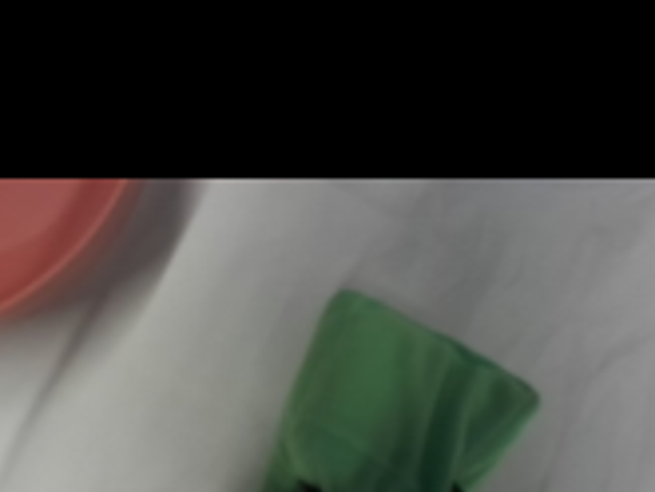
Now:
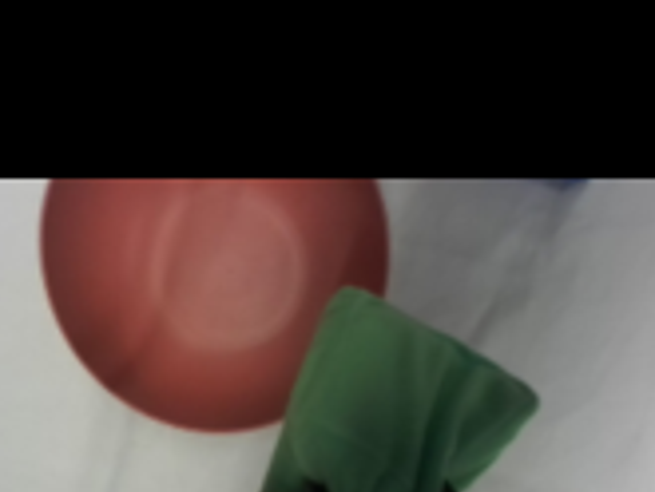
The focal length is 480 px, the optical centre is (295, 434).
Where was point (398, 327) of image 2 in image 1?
moved
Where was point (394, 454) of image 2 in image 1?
moved
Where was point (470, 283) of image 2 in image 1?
[333, 216]
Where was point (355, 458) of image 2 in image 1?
moved
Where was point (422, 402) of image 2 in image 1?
moved
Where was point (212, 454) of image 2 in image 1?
out of view
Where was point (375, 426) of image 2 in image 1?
moved
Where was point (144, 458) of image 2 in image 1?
out of view
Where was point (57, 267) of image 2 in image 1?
out of view
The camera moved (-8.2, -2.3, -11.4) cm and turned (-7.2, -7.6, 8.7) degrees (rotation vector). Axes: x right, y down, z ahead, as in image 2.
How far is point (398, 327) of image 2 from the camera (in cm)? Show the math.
Match in image 1: it moved, so can't triangulate
Estimated depth ≈ 15.4 cm
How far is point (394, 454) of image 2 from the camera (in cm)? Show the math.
Match in image 1: it moved, so can't triangulate
Estimated depth ≈ 14.9 cm
